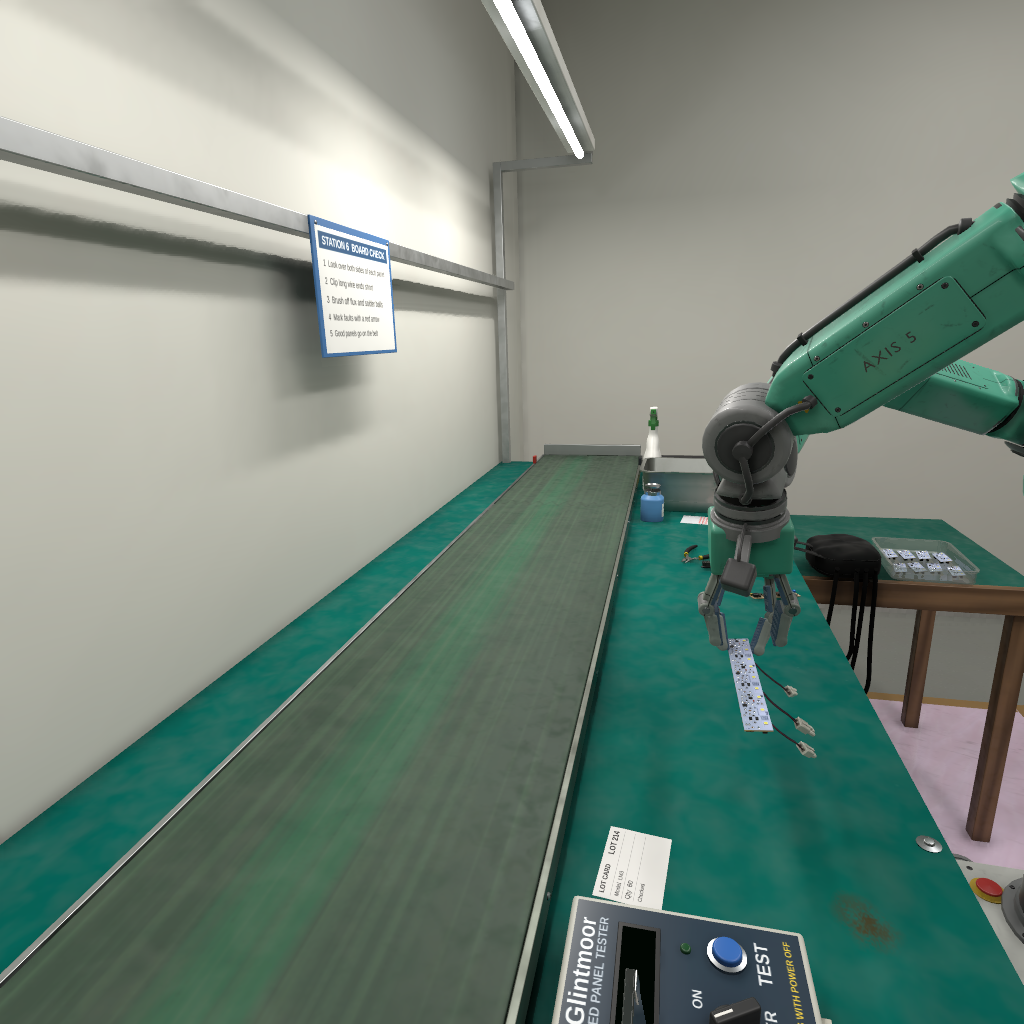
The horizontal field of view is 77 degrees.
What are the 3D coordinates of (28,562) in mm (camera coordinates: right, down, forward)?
(-525, 55, 699)

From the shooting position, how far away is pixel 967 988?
0.50m

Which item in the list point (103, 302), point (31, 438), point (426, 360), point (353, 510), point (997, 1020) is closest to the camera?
point (997, 1020)

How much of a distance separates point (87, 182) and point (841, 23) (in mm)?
2779

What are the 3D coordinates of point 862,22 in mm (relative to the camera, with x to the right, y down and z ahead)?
(1296, -1811, 2382)

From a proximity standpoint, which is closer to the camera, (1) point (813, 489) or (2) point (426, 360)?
(2) point (426, 360)

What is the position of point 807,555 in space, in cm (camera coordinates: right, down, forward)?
(72.0, 10.6, 156.9)

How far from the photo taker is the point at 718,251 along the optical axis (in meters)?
2.69

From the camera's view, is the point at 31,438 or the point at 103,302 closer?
the point at 31,438

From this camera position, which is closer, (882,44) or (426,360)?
(426,360)

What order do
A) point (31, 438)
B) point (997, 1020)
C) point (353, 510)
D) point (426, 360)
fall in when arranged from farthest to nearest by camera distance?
point (426, 360), point (353, 510), point (31, 438), point (997, 1020)

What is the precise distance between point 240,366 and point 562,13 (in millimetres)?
2449

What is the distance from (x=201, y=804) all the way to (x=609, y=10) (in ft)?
10.01

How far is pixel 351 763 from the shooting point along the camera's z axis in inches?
29.13

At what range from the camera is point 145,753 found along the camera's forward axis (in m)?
0.82

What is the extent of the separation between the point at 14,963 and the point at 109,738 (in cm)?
33.0

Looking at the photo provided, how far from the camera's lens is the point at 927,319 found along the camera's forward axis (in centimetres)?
44.6

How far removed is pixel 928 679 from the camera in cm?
234.3

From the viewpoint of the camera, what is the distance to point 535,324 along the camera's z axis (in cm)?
294.0

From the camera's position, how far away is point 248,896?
566mm

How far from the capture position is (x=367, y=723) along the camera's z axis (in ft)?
2.68

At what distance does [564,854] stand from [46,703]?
59.5cm

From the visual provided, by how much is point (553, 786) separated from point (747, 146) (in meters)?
2.72
